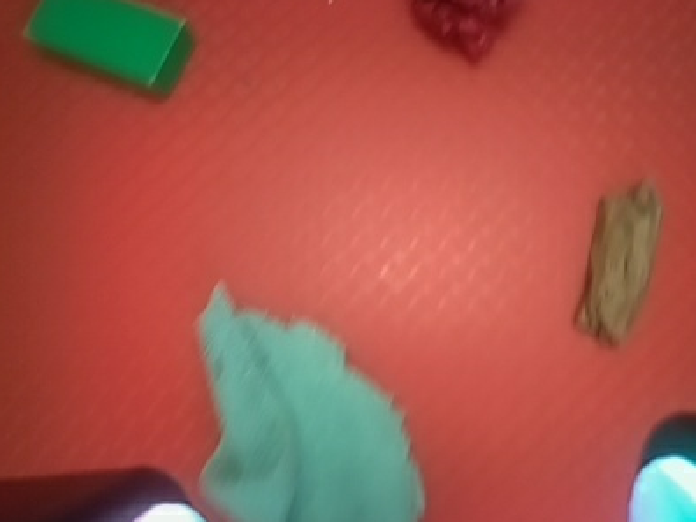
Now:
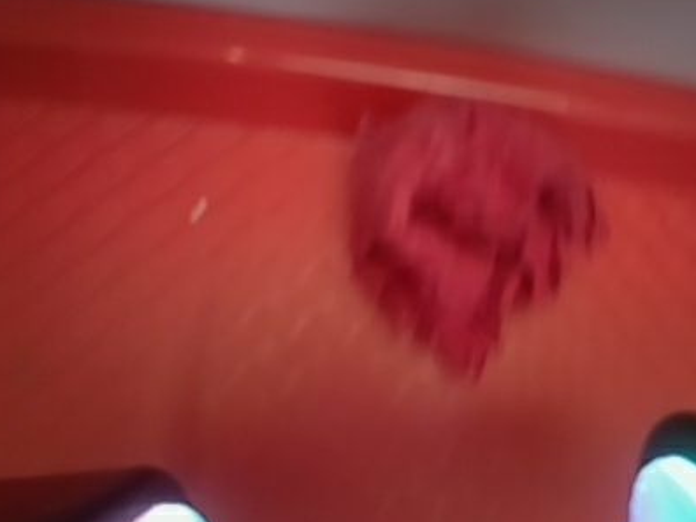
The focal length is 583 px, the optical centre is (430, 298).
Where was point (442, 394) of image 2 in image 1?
[467, 79]
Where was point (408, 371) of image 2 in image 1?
[448, 69]
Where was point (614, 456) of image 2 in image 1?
[563, 106]
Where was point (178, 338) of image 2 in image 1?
[328, 61]
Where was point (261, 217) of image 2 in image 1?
out of view
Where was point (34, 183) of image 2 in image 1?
out of view
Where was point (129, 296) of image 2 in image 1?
[300, 42]
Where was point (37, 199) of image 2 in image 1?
[246, 0]
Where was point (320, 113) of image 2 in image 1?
out of view
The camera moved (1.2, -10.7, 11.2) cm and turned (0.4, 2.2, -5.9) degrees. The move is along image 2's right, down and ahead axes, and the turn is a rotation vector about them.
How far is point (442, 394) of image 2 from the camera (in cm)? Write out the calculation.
Same point in image 1: (467, 79)
Lens distortion: small
Corrected for the turn = (467, 79) rotated by (-0.4, -2.2, 5.9) degrees = (467, 88)
Disparity in y = 88 − 394 = -306 px
Pixels from centre = 88 − 298 = -210 px
Depth = (focal length × move down − pixels from centre × move ahead) / disparity = (583 × (-10.7) − (-210) × 11.2) / (-306) = (-6238.1 − (-2352)) / (-306) = -3886.1 / (-306) = 12.7 cm
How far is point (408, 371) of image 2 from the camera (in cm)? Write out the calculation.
Same point in image 1: (448, 69)
Lens distortion: small
Corrected for the turn = (448, 69) rotated by (-0.4, -2.2, 5.9) degrees = (449, 76)
Disparity in y = 76 − 371 = -295 px
Pixels from centre = 76 − 298 = -222 px
Depth = (focal length × move down − pixels from centre × move ahead) / disparity = (583 × (-10.7) − (-222) × 11.2) / (-295) = (-6238.1 − (-2486.4)) / (-295) = -3751.7 / (-295) = 12.7 cm
